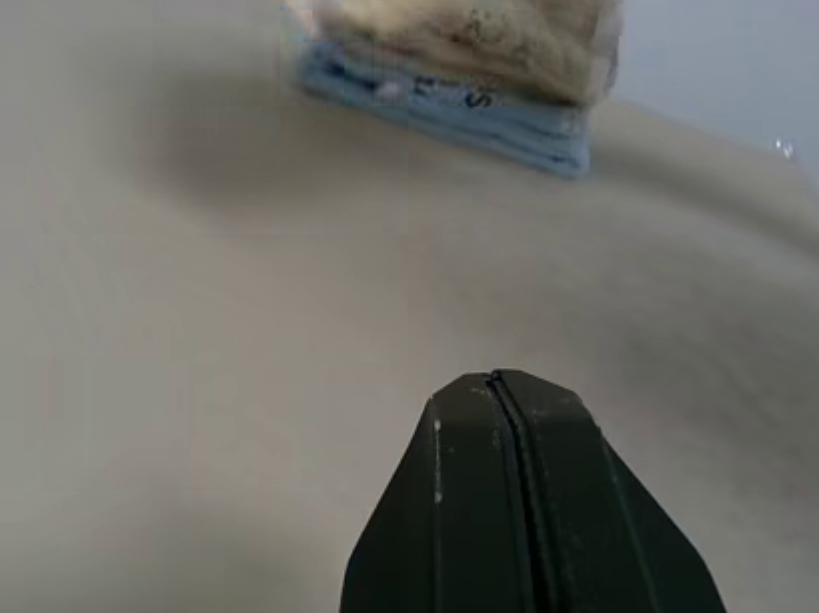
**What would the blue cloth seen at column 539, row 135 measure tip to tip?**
15.5 centimetres

